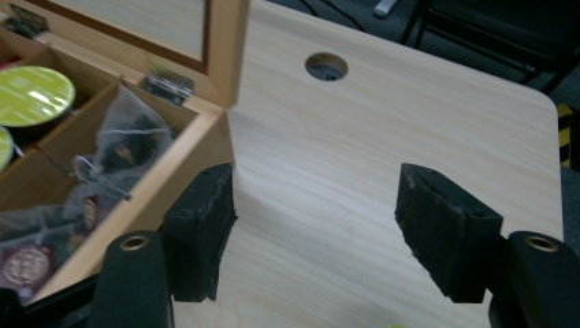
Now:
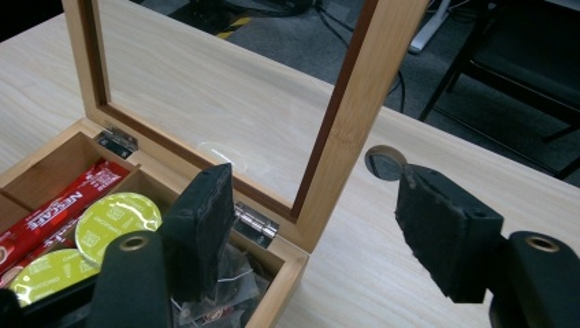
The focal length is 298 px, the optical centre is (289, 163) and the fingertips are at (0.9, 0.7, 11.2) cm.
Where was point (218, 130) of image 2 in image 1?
out of view
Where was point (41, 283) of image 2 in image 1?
out of view
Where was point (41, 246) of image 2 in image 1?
out of view
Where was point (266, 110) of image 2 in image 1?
out of view
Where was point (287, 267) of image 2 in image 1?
[202, 118]
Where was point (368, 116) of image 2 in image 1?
out of view
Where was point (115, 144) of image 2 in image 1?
[24, 28]
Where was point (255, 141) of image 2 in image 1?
out of view
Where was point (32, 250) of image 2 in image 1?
out of view
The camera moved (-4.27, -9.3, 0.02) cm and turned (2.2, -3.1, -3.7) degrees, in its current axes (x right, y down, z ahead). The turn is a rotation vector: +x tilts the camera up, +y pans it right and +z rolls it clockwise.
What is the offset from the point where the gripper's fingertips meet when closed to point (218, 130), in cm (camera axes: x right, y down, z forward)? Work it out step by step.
In image 1: out of view, so can't triangulate
Depth by eye ≈ 20.8 cm
Right of the camera = (x - centre x) · depth / focal length = (218 - 289) · 20.8 / 298 = -5.0 cm
Down from the camera = (y - centre y) · depth / focal length = (130 - 163) · 20.8 / 298 = -2.3 cm
Offset = (right, down, depth) - fingertips = (-5.0, -2.3, 20.8) - (0.9, 0.7, 11.2) = (-5.9, -3.0, 9.6) cm
Between the fingers? no
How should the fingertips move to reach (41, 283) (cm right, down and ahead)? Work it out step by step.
In image 1: out of view, so can't triangulate
Depth by eye ≈ 18.3 cm
Right of the camera ≈ -15.4 cm
Down from the camera ≈ 7.5 cm
Offset = (right, down, depth) - fingertips = (-15.4, 7.5, 18.3) - (0.9, 0.7, 11.2) = (-16.3, 6.8, 7.1) cm
Between the fingers? no
